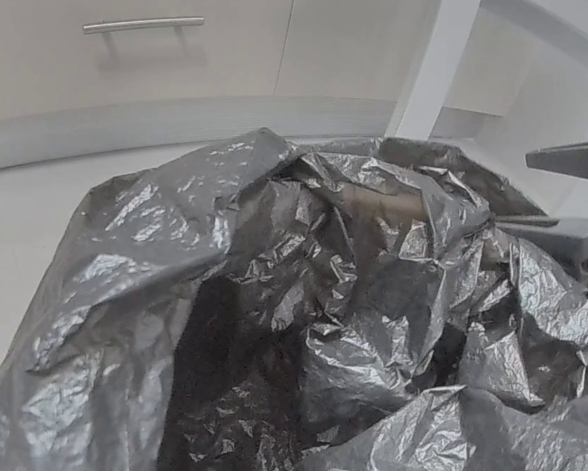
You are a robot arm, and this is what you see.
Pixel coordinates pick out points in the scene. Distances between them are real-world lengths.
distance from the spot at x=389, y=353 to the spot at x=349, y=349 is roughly 1.3cm
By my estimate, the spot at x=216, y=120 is 63.9cm from the camera.
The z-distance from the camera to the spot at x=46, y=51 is 36.1cm.
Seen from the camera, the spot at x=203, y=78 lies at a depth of 52.0cm.
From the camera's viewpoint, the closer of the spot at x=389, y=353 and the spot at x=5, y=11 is the spot at x=389, y=353.
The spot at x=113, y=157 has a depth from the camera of 55.4cm.
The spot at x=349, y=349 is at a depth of 12.6cm.
